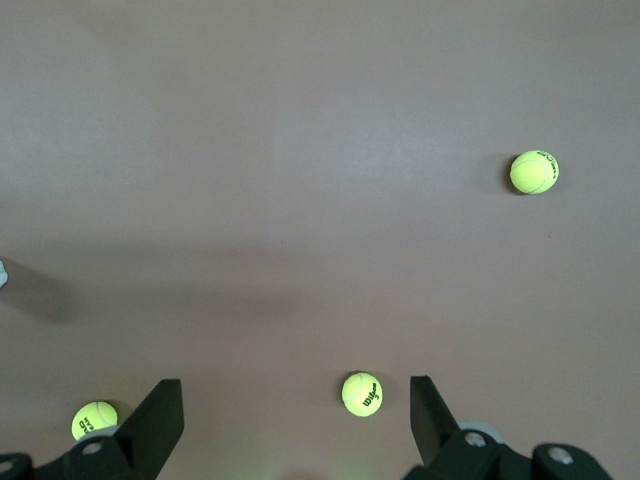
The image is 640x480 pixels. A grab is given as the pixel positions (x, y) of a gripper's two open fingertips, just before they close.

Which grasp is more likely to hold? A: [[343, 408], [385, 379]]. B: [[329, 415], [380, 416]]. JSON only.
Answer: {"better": "A", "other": "misses"}

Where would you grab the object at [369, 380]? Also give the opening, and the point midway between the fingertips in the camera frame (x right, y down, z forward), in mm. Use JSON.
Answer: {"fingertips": [[337, 395], [386, 387]], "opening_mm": 84, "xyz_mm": [67, 254, 653]}

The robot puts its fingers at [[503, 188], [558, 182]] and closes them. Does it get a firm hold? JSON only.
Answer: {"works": true}

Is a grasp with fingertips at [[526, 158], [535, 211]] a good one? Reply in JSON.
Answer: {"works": false, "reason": "finger_hits_object"}

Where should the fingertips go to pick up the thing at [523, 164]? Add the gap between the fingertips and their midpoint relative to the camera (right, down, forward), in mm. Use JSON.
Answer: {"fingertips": [[530, 199], [531, 144]], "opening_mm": 84, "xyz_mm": [326, -108, 601]}

